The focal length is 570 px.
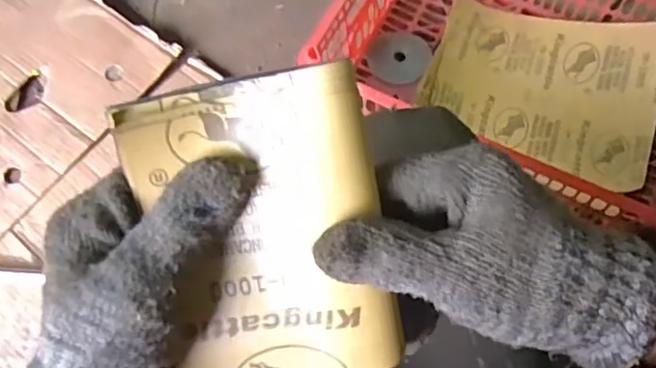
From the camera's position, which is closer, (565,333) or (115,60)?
(565,333)

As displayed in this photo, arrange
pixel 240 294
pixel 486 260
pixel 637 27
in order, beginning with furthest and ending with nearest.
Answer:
pixel 637 27 > pixel 240 294 > pixel 486 260

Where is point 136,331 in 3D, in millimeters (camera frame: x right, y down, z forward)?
(-79, 62, 238)

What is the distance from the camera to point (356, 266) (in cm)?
24.6

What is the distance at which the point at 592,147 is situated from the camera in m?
0.681

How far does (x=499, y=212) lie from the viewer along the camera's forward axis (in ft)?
0.799

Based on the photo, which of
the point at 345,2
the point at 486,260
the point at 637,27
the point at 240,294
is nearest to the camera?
the point at 486,260

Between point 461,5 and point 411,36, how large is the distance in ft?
0.274

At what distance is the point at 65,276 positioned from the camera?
243mm

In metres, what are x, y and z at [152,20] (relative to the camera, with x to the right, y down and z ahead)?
(-0.252, -0.234, 0.824)

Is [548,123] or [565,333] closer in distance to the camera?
[565,333]

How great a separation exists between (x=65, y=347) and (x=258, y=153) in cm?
11.5

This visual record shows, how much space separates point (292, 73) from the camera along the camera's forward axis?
247 mm

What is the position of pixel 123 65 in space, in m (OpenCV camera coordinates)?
(-0.277, -0.161, 0.780)

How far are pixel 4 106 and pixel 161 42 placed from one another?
0.224 meters

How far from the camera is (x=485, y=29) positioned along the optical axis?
762 mm

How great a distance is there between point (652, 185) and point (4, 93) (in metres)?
0.830

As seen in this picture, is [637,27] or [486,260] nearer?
[486,260]

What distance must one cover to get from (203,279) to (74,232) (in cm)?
6.1

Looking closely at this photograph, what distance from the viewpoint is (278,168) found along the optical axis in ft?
0.846

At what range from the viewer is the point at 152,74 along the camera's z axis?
2.537ft

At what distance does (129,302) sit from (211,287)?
4.6 centimetres

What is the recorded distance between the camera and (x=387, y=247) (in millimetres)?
245
